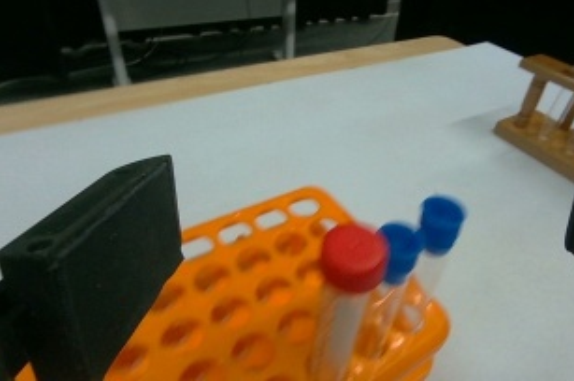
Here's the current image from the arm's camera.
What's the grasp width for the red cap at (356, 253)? 1.9cm
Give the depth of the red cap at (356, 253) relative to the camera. 12.3cm
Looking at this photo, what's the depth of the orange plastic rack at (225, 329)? 18.0cm
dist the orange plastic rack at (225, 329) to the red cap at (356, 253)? 9.3cm
